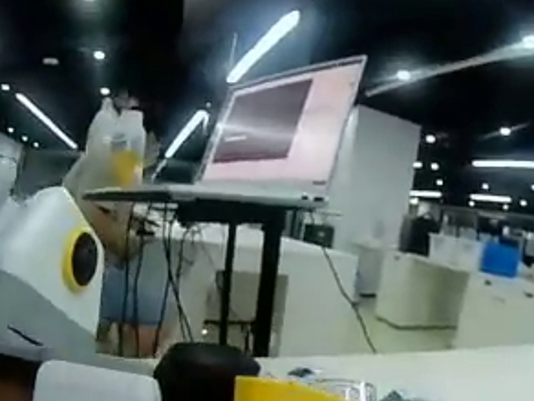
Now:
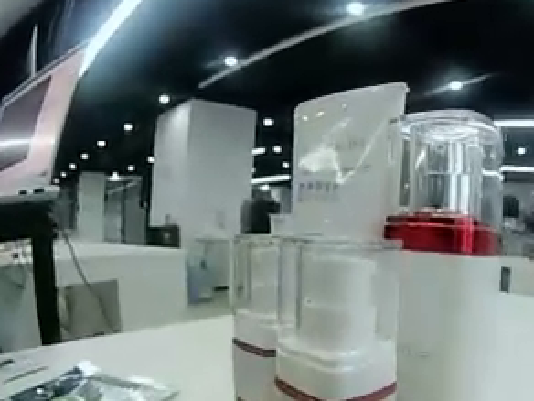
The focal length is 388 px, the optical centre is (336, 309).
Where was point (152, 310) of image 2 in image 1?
[320, 309]
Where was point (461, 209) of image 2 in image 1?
out of view
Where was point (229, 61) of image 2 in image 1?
[401, 75]
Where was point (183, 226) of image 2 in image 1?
[339, 228]
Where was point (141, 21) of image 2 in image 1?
[315, 23]
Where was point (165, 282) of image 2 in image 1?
[332, 285]
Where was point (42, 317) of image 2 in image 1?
[261, 311]
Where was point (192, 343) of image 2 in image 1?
[468, 376]
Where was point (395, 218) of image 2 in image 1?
out of view
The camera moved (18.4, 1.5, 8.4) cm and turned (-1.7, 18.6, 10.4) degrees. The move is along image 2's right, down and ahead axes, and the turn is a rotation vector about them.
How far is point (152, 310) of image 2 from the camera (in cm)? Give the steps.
Match in image 1: (320, 309)
Lens distortion: too large to triangulate
Estimated depth ≈ 190.5 cm
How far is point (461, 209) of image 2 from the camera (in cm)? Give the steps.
Match in image 1: out of view, so can't triangulate
Estimated depth ≈ 12.9 cm
